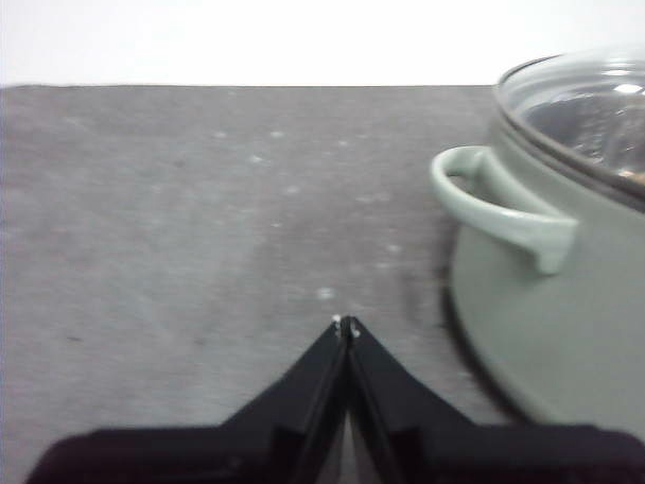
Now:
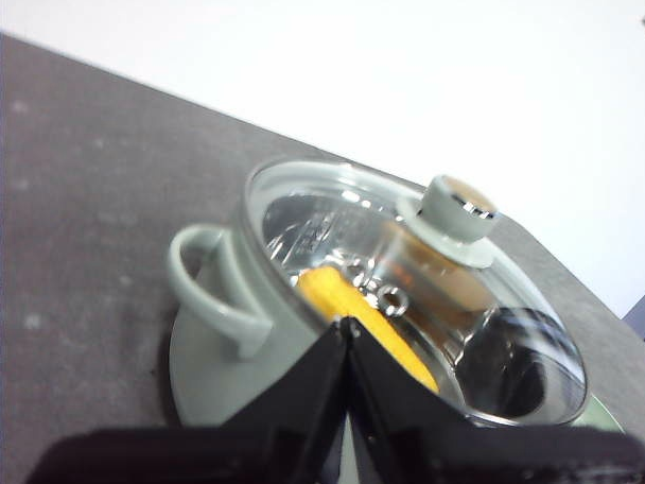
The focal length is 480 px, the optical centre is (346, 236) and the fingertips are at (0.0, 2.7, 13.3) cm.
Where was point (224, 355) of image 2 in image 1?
[520, 275]
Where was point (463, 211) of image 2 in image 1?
out of view
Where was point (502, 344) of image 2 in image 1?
out of view
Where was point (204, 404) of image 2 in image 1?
[508, 340]
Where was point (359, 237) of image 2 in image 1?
out of view
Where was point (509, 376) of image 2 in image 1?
out of view
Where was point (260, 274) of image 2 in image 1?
[542, 168]
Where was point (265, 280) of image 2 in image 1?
[552, 172]
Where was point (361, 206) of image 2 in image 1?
[644, 96]
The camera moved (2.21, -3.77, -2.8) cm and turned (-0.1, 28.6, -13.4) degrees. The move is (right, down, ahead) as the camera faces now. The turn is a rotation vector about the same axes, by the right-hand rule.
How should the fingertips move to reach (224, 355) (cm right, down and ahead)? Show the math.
Same point in image 1: (520, 275)
Lens distortion: small
With the camera's turn undone = (520, 275) rotated by (0.1, -28.6, 13.4) degrees = (262, 282)
Disparity in y = 282 - 355 = -73 px
Pixels from centre = 282 - 236 = 46 px
Depth = (focal length * move down - pixels from centre * move ahead) / disparity = (480 * (-3.77) - 46 * (-2.8)) / (-73) = (-1809.6 - (-128.8)) / (-73) = -1680.8 / (-73) = 23.0 cm
Right of the camera = (x - centre x) * depth / focal length = (224 - 346) * 23.0 / 480 = -5.8 cm
Down from the camera = (y - centre y) * depth / focal length = (355 - 236) * 23.0 / 480 = 5.7 cm
From the fingertips = (right, down, depth) - fingertips = (-5.8, 5.7, 23.0) - (0.0, 2.7, 13.3) = (-5.8, 3.0, 9.7) cm
Between the fingers? no
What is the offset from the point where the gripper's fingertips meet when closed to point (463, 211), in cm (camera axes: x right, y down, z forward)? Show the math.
Same point in image 1: out of view, so can't triangulate
Depth ~ 27.2 cm
Right of the camera = (x - centre x) * depth / focal length = (463 - 346) * 27.2 / 480 = 6.6 cm
Down from the camera = (y - centre y) * depth / focal length = (211 - 236) * 27.2 / 480 = -1.4 cm
From the fingertips = (right, down, depth) - fingertips = (6.6, -1.4, 27.2) - (0.0, 2.7, 13.3) = (6.6, -4.1, 13.9) cm
Between the fingers? no
